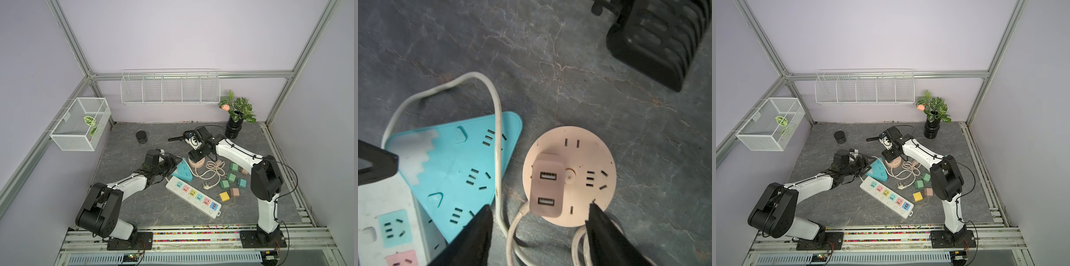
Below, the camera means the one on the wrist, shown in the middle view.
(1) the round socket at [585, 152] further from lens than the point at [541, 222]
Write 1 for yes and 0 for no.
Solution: 0
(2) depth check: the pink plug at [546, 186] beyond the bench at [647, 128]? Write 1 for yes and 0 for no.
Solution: 0
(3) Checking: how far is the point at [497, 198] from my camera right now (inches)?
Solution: 6.3
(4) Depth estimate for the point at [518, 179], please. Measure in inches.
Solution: 7.5
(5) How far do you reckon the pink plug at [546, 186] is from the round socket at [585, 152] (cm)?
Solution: 6.7
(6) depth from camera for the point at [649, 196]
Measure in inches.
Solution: 7.2
